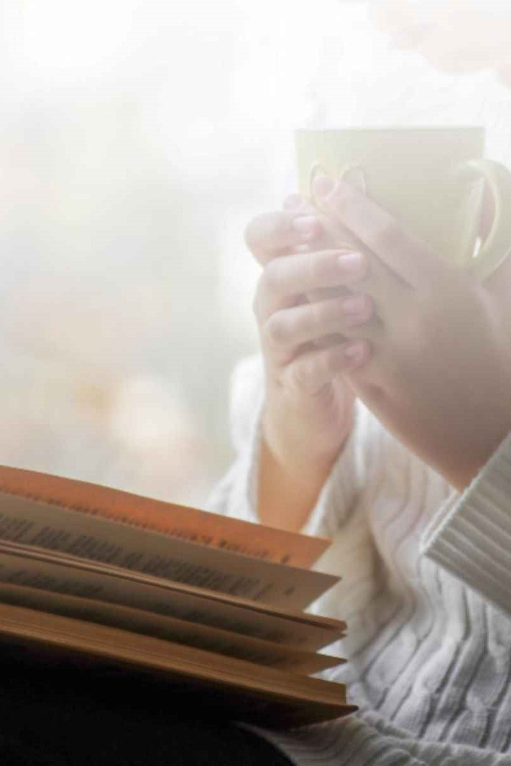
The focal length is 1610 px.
Q: Straight-line distance, the surface at (218, 264) to the surface at (110, 79), in cm?
A: About 13.9 cm, straight-line.
Q: Straight-line distance, the surface at (77, 16) to the cup rim at (392, 129), in cm?
A: About 30.6 cm, straight-line.
Q: Estimate the distance between the camera and the cup rim. Use cm.
A: Close to 80.2 cm.
Q: Estimate how far from the lens the surface at (110, 79) is. Use cm.
A: 103.5 cm, roughly.
Q: Would you say the surface at (218, 264) is behind the surface at (487, 632), depth-wise, from the camera's view?
A: Yes.
